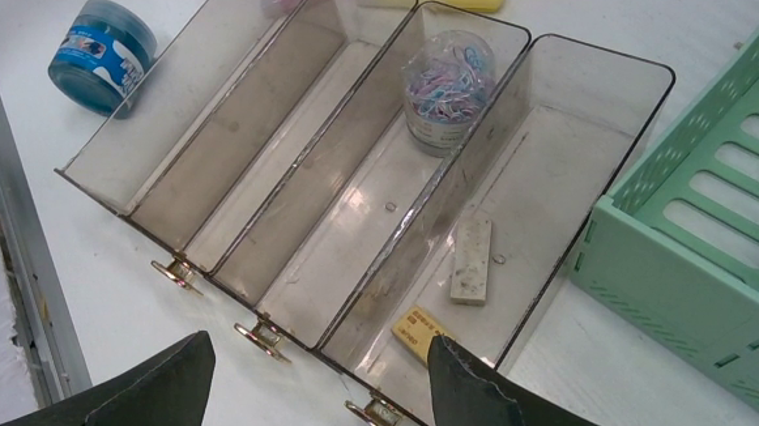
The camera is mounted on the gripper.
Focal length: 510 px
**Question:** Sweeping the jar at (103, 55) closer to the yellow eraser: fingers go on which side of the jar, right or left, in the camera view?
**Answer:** left

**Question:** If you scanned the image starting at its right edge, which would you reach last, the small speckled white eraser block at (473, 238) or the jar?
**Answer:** the jar

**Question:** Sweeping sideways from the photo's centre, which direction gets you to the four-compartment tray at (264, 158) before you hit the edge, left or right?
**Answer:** left

